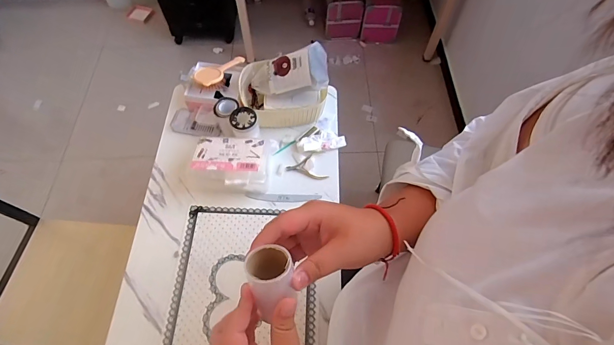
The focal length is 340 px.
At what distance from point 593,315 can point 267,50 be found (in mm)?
2011

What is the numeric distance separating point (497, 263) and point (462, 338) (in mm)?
57

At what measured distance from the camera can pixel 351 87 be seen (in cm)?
187.6

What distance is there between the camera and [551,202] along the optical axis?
0.235 m

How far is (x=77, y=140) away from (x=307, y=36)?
53.89 inches

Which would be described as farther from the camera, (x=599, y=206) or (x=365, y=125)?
(x=365, y=125)

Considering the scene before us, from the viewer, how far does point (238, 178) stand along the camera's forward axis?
706mm

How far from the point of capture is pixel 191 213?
75.3cm

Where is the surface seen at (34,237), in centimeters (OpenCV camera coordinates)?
(-85.5, 20.5, 105.9)

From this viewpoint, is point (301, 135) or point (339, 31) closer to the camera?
point (301, 135)

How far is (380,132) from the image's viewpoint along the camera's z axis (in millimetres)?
1738

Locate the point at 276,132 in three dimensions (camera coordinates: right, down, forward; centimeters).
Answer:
(-7.7, -10.0, 84.3)

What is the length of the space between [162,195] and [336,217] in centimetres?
56.7

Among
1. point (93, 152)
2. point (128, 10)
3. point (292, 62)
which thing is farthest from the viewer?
point (128, 10)

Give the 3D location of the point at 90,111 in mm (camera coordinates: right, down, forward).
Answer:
(-1098, -310, 1707)

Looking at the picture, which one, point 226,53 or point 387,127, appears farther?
point 226,53

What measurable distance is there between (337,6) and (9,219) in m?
1.691

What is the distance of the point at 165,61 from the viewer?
196.5 cm

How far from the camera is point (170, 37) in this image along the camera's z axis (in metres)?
2.022

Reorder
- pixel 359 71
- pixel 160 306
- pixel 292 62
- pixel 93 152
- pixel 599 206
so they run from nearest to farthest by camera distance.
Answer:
pixel 599 206, pixel 160 306, pixel 292 62, pixel 93 152, pixel 359 71

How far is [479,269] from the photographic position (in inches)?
9.42

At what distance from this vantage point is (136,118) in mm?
1789

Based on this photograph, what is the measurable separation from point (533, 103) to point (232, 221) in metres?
0.591
